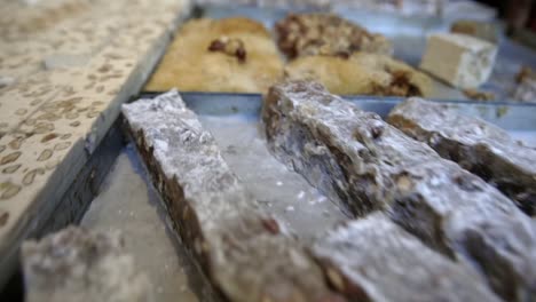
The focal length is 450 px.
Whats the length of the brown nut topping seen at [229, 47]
2.5 centimeters.
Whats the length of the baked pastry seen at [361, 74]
9.5 centimeters.
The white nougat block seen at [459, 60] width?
4.9 centimeters.
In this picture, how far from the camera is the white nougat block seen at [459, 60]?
31.3 centimeters.
